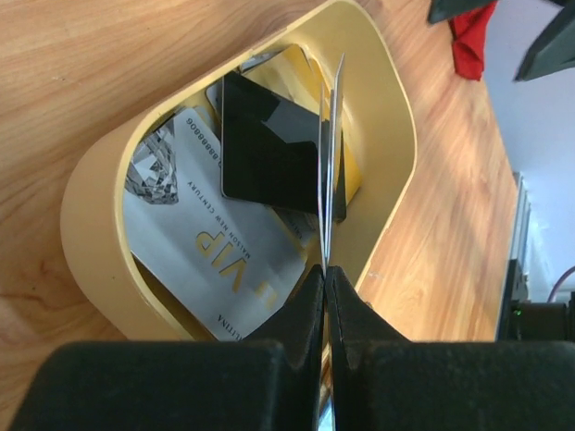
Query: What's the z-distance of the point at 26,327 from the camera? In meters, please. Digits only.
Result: 0.12
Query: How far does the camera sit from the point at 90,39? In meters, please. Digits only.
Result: 0.14
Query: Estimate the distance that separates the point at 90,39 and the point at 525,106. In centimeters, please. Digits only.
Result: 64
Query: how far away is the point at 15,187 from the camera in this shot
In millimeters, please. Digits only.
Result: 123
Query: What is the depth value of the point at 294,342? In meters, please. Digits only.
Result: 0.08
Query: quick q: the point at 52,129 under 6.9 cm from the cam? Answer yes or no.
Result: No
